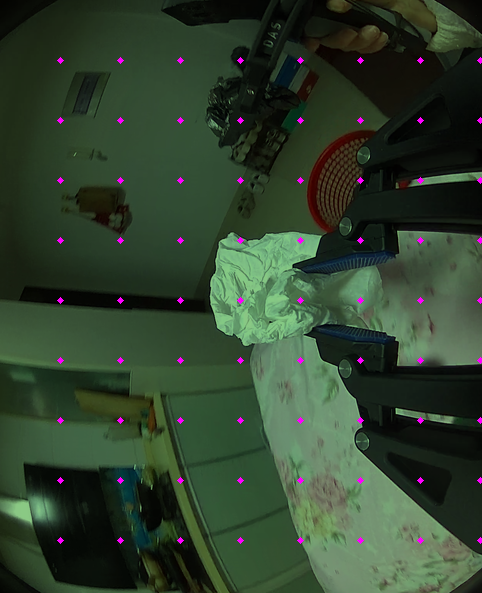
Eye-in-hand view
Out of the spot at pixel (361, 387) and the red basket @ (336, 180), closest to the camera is the spot at pixel (361, 387).
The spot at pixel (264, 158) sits 158 centimetres from the camera.
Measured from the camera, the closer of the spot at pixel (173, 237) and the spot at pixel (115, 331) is the spot at pixel (115, 331).
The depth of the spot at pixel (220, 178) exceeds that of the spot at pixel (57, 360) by 112 centimetres.
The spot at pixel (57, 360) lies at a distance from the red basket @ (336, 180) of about 106 centimetres.
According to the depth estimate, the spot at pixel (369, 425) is 6 centimetres from the camera.
